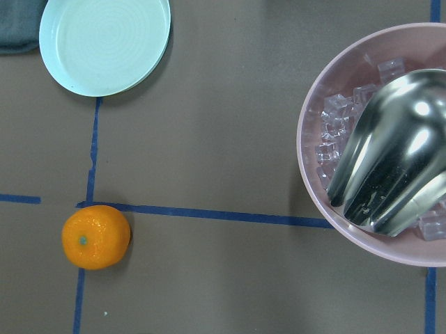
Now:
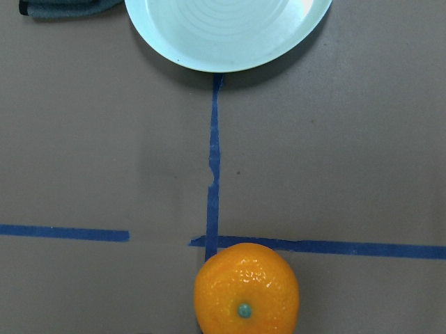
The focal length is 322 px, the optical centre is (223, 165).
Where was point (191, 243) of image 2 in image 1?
[76, 206]
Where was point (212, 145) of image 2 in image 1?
[93, 143]
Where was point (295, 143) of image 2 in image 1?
[142, 143]
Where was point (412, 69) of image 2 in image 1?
[216, 98]
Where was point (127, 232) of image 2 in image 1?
[39, 197]
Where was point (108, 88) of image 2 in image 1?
[32, 103]
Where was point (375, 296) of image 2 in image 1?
[181, 241]
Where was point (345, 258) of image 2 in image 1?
[165, 217]
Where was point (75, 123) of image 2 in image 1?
[11, 126]
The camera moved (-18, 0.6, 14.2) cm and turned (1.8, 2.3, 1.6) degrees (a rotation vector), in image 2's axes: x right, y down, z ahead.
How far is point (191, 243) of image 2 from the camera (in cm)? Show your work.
In image 1: (76, 206)
Lens distortion: small
Without the rotation = (76, 206) rotated by (-1.8, -2.3, -1.6) degrees = (61, 222)
Parallax in x = 61 - 191 = -130 px
Pixels from centre = 61 - 223 = -162 px
Depth = (focal length * move right - pixels from centre * move ahead) / parallax = (322 * (-18) - (-162) * 14.2) / (-130) = (-5796 - (-2300.4)) / (-130) = -3495.6 / (-130) = 26.9 cm
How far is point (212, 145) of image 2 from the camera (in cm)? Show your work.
In image 1: (93, 143)
Lens distortion: small
Without the rotation = (93, 143) rotated by (-1.8, -2.3, -1.6) degrees = (77, 157)
Parallax in x = 77 - 212 = -135 px
Pixels from centre = 77 - 223 = -146 px
Depth = (focal length * move right - pixels from centre * move ahead) / parallax = (322 * (-18) - (-146) * 14.2) / (-135) = (-5796 - (-2073.2)) / (-135) = -3722.8 / (-135) = 27.6 cm
